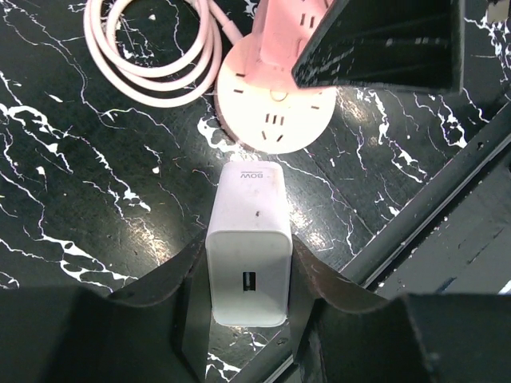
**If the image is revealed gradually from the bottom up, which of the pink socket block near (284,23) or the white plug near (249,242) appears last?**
the pink socket block

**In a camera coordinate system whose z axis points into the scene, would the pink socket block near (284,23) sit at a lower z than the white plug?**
no

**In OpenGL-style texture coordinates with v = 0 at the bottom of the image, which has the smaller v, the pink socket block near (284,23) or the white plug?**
the white plug

